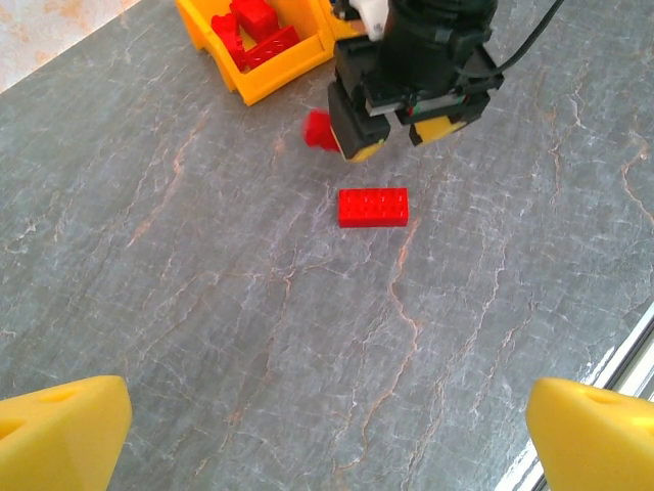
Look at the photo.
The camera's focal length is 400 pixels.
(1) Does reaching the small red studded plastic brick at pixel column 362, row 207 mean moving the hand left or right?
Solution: right
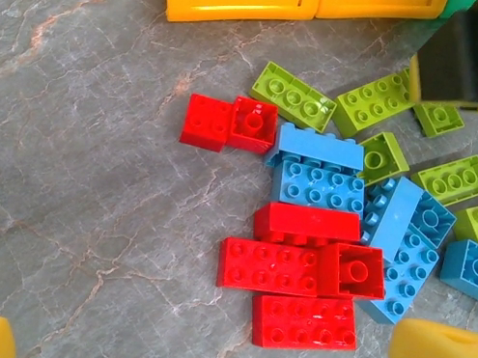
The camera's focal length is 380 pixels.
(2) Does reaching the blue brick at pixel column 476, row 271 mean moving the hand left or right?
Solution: right
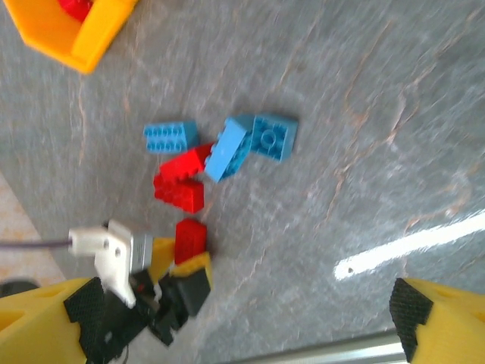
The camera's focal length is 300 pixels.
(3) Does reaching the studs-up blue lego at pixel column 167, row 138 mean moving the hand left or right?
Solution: left
